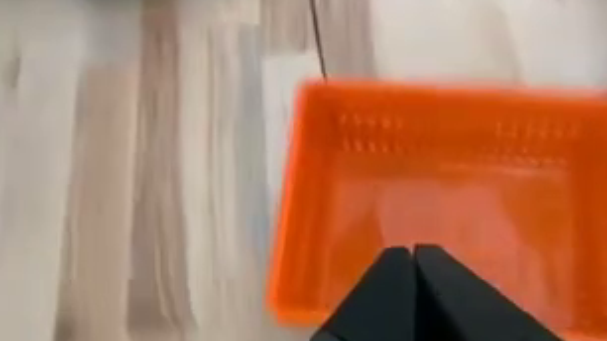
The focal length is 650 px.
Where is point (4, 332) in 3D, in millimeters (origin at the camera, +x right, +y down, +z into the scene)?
(-179, 97, 398)

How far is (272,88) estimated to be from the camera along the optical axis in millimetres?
449

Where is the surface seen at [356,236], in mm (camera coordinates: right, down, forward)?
(30, 36, 350)

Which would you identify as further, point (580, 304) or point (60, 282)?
point (60, 282)

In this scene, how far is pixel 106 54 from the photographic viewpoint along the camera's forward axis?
0.479 meters

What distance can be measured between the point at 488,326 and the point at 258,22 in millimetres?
425

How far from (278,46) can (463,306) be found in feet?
1.314

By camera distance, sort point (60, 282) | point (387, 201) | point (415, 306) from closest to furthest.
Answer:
1. point (415, 306)
2. point (387, 201)
3. point (60, 282)

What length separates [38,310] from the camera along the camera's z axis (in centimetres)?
40.1

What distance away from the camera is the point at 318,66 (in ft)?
1.484

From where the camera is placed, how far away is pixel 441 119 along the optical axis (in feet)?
1.044

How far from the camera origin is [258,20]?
476mm

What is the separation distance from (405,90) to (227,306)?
0.175 metres

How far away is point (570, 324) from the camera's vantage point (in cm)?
31.7

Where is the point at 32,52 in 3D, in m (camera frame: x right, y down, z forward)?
(-0.200, -0.088, 0.488)

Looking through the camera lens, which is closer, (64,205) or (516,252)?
(516,252)

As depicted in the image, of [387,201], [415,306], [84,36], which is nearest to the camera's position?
[415,306]

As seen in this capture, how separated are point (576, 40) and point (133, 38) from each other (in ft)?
1.049

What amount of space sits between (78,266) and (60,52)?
0.170m

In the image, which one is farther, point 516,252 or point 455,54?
point 455,54

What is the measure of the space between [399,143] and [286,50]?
0.491ft

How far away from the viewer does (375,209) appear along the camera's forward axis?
1.160 ft

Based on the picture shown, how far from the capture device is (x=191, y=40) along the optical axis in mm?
475
